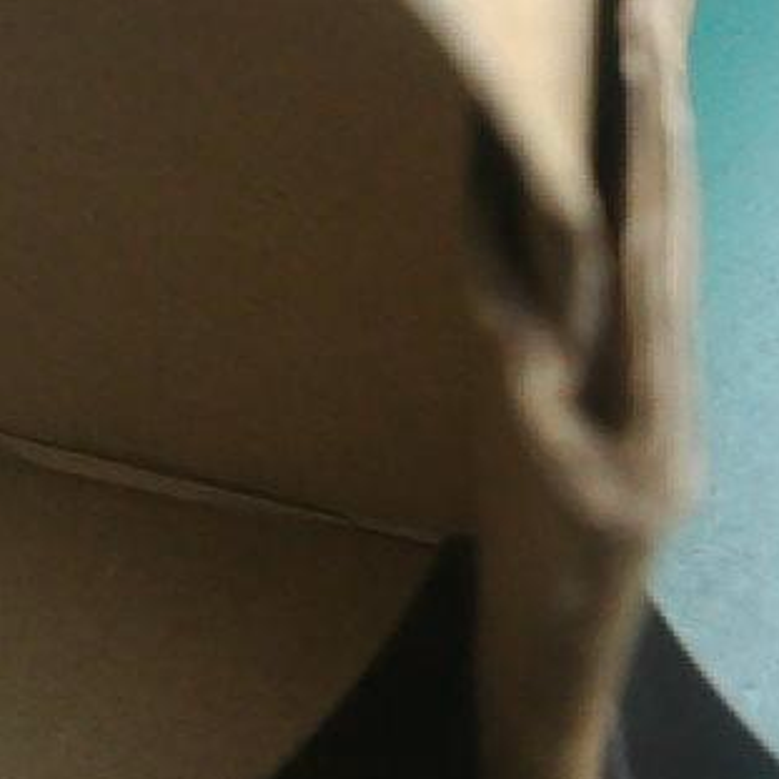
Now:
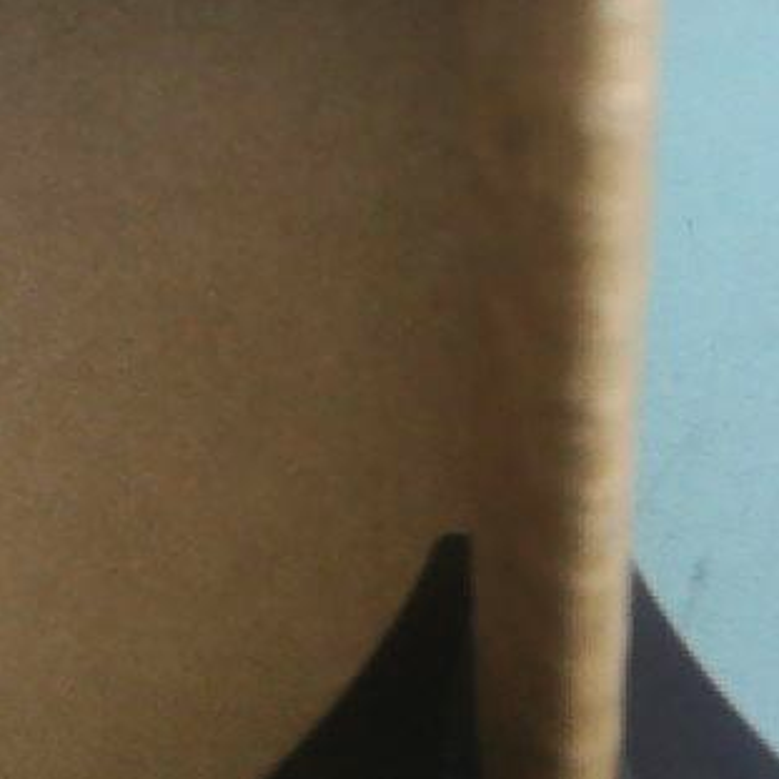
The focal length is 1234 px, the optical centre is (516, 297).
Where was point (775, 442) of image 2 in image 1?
out of view
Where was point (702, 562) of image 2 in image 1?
out of view
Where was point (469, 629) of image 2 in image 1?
on the gripper
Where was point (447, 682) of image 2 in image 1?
on the gripper
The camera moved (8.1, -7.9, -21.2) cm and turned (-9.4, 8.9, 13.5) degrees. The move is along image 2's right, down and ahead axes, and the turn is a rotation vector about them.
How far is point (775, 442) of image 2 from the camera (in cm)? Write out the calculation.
In image 1: out of view, so can't triangulate
Estimated depth ≈ 48.1 cm
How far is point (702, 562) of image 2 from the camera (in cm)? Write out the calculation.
In image 1: out of view, so can't triangulate
Estimated depth ≈ 46.0 cm
